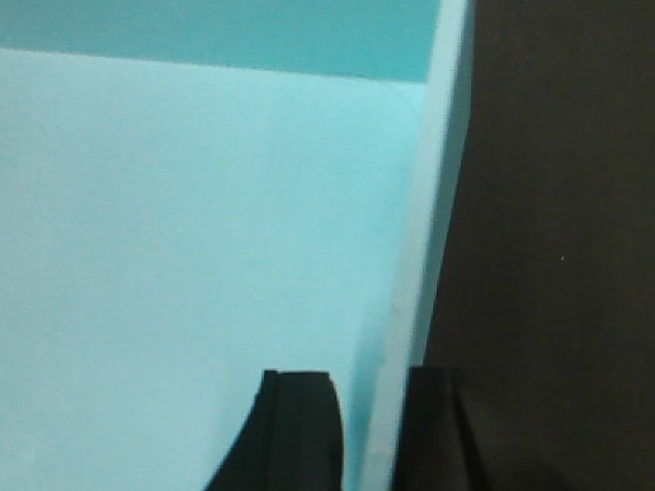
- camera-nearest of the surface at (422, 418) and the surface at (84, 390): The surface at (422, 418).
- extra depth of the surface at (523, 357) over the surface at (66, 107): 25.5 cm.
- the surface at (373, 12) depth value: 20.5 cm.
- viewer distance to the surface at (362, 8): 20.4 cm.
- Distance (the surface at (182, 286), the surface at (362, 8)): 11.0 cm.
